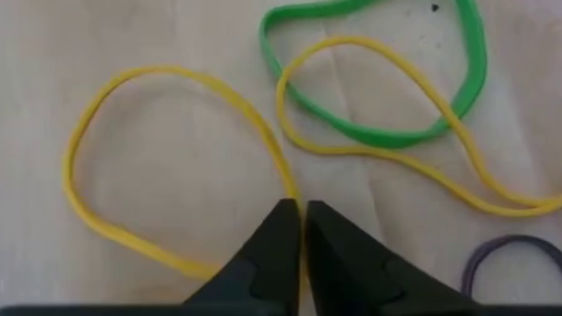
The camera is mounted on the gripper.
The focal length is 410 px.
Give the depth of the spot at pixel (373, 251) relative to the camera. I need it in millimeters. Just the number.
77
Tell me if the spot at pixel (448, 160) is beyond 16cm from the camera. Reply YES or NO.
NO
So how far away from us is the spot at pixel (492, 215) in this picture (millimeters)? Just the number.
112
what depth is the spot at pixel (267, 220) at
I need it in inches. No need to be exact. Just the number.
4
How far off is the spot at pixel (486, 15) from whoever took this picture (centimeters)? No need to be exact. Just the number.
12
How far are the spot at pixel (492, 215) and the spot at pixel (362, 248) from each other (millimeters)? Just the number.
54
